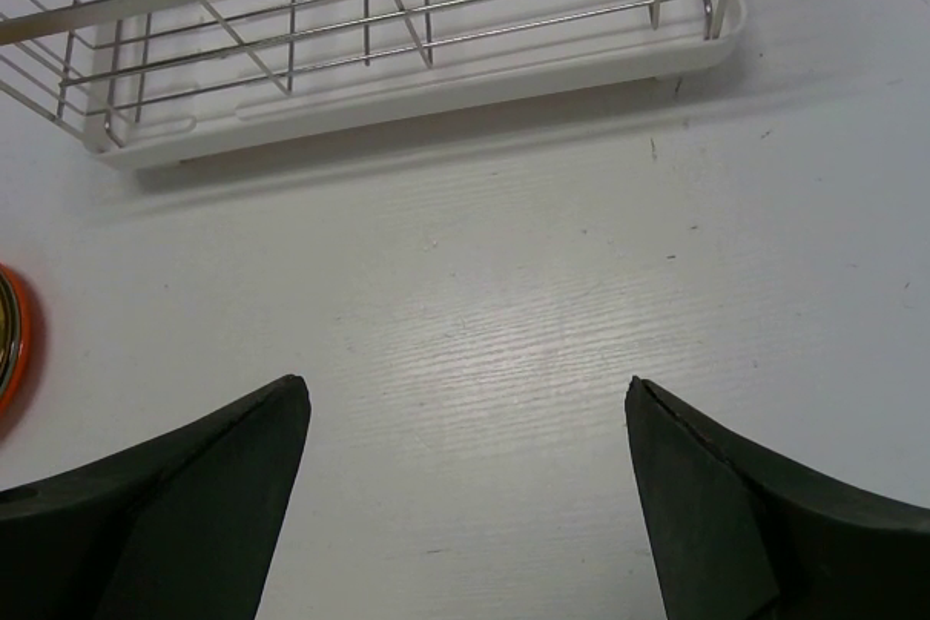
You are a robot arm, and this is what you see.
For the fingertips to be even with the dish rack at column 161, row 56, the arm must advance 329 mm.
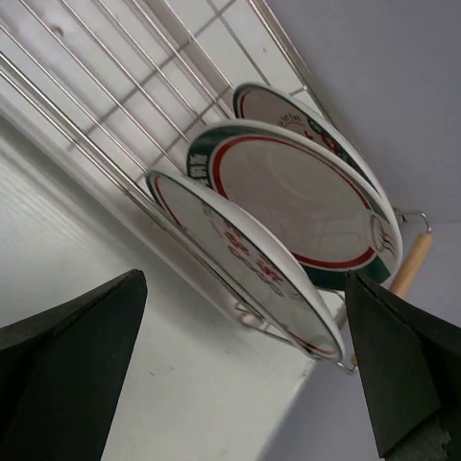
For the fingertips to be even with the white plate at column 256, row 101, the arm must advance 191 mm.
